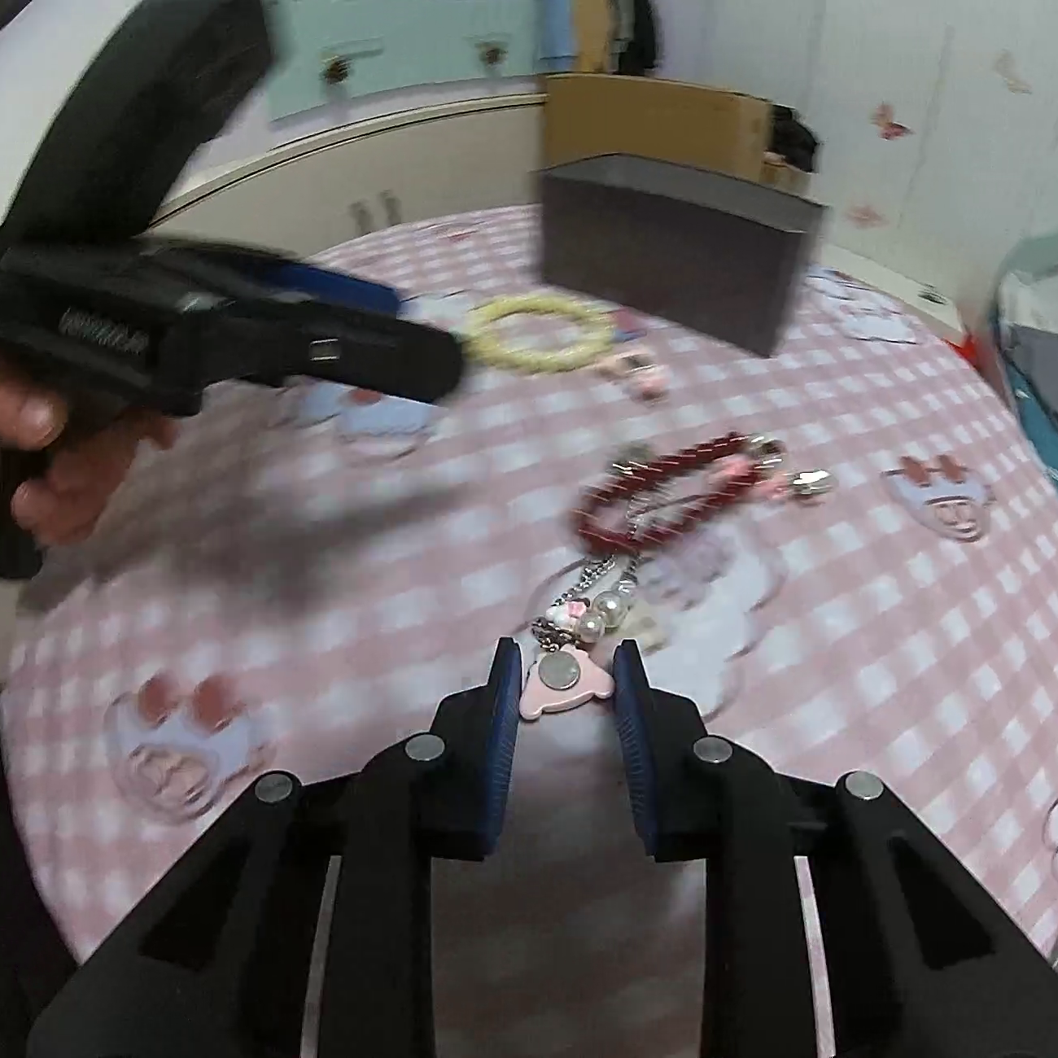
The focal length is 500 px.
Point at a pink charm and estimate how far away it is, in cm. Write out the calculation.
Position in the image: (540, 699)
Edges: (552, 652), (570, 709)
Span in pixels = √((570 − 552)² + (709 − 652)²) = 60 px
Actual span ≈ 1.6 cm
Depth = focal length × actual span ÷ span in pixels = 500 × 1.6 ÷ 60 = 13.3 cm
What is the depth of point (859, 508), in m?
0.165
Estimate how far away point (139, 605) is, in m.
0.132
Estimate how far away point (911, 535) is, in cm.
15.7
